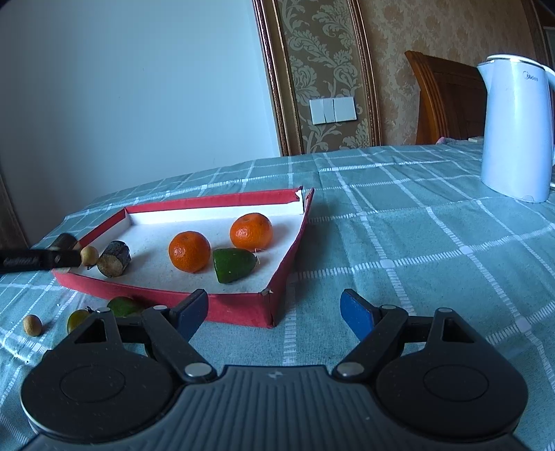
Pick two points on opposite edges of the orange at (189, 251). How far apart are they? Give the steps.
True size ≈ 4.2 cm
Edges: (183, 270), (196, 231)
Size in pixels = sqrt((196 - 183)^2 + (270 - 231)^2) = 41 px
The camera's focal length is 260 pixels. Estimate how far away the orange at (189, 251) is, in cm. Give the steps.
Depth = focal length * true size / size in pixels = 260 * 4.2 / 41 = 26.6 cm
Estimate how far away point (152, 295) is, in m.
0.188
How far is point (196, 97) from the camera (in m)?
0.799
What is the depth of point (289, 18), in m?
0.674
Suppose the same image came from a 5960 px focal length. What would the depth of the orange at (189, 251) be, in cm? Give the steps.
Depth = focal length * true size / size in pixels = 5960 * 4.2 / 41 = 610.5 cm
